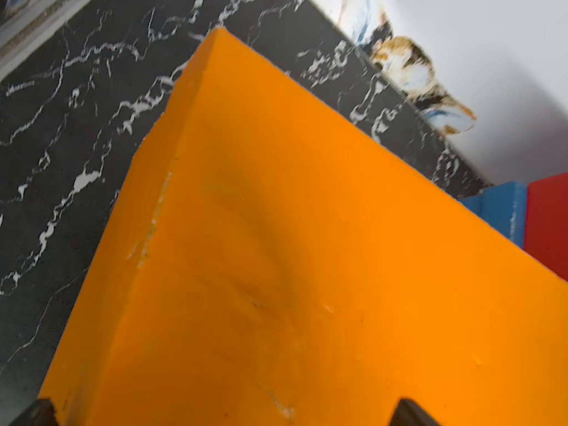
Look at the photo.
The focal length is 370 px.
How much extra depth does the spot at pixel (444, 3) have over the spot at pixel (547, 399)? Use a full sentence.
How much farther the spot at pixel (444, 3) is than the spot at pixel (547, 399) from the camera: 34.2 centimeters.
Depth-wise, the spot at pixel (208, 288) or the spot at pixel (534, 166): which comes first? Use a full sentence.
Comparing the spot at pixel (208, 288) with the spot at pixel (534, 166), the nearer to the camera is the spot at pixel (208, 288).
please estimate depth for the spot at pixel (126, 416)
Use a full sentence.
The distance between the lens and the spot at pixel (126, 416) is 9.0 centimeters.
